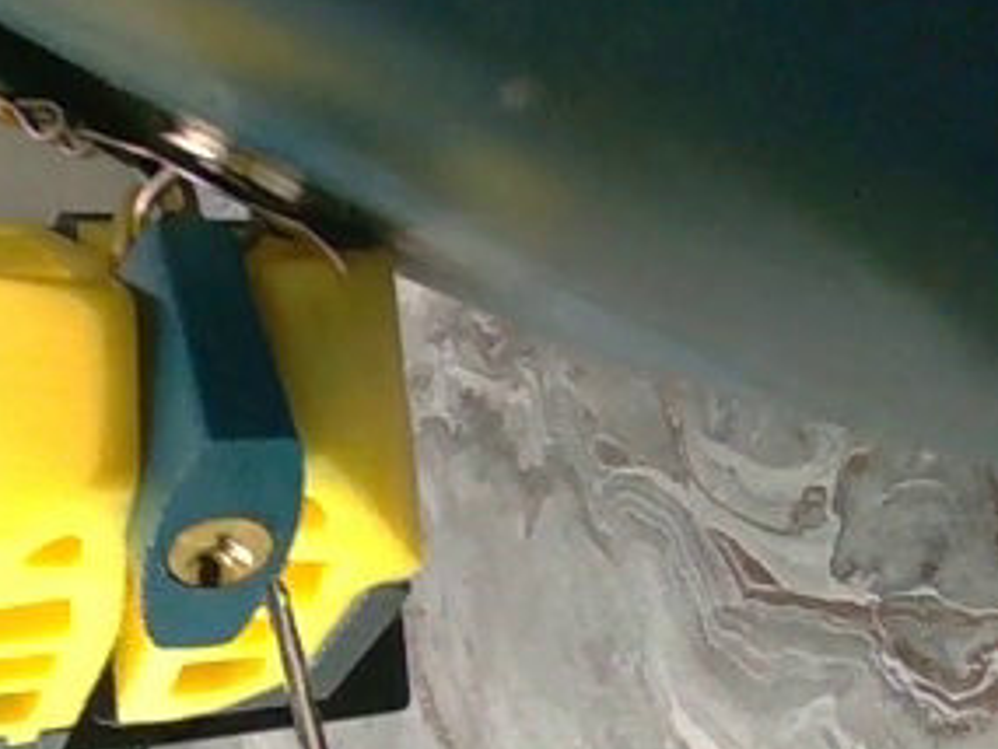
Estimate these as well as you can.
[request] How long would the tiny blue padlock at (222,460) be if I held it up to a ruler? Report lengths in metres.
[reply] I make the tiny blue padlock at (222,460) about 0.04 metres.
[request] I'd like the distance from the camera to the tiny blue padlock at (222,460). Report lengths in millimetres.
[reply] Maybe 103 millimetres.
